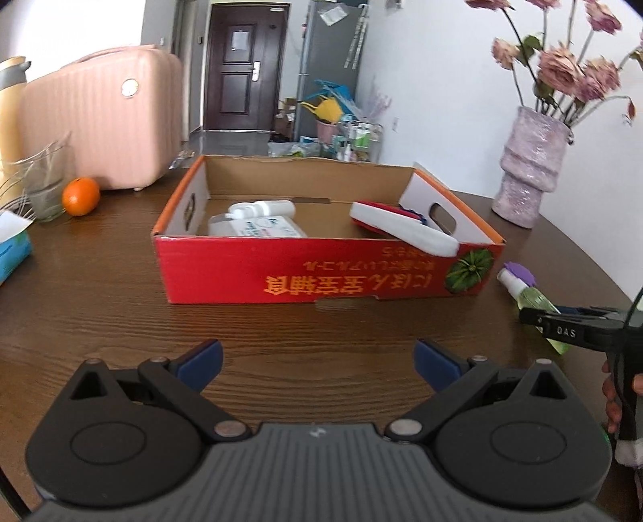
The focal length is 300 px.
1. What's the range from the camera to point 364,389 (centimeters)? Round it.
20 centimeters
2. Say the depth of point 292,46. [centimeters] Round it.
355 centimeters
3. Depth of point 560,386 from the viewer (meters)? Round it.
0.06 meters
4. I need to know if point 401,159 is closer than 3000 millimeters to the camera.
yes
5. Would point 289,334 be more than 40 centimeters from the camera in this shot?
no
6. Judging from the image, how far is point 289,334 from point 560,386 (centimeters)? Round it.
20 centimeters
